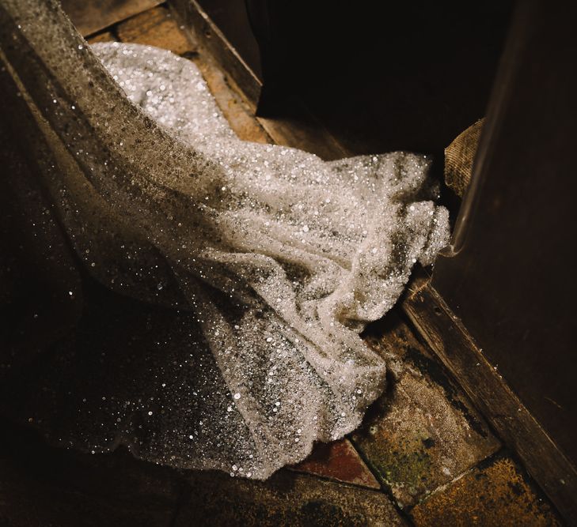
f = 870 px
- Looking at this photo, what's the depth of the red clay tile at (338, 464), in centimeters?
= 146
